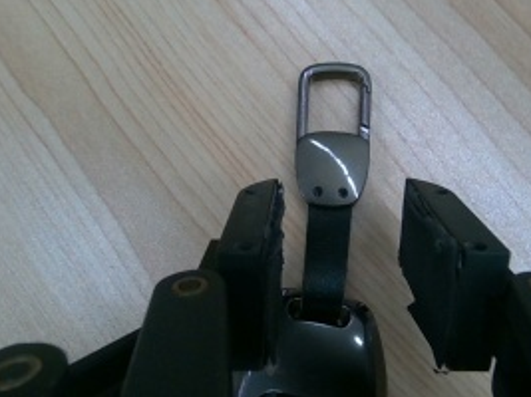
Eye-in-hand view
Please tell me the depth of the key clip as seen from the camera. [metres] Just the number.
0.119
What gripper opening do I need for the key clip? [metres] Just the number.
0.021
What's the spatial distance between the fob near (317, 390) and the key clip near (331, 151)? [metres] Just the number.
0.060
